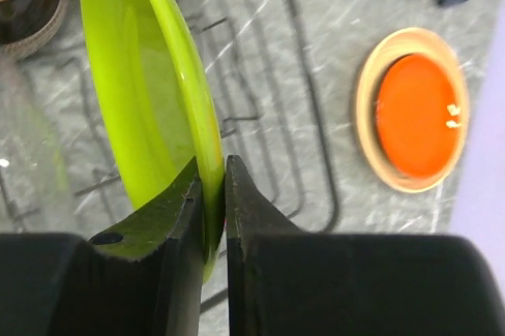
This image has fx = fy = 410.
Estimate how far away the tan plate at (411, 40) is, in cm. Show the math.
True span ≈ 19.9 cm
Opposite edges: (411, 28), (411, 192)
Apparent span = 192 - 28 = 164 px
Distance from the camera = focal length · true span / apparent span = 410 · 19.9 / 164 = 49.7 cm
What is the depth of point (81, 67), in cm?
33.6
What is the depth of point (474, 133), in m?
0.612
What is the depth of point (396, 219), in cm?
51.5
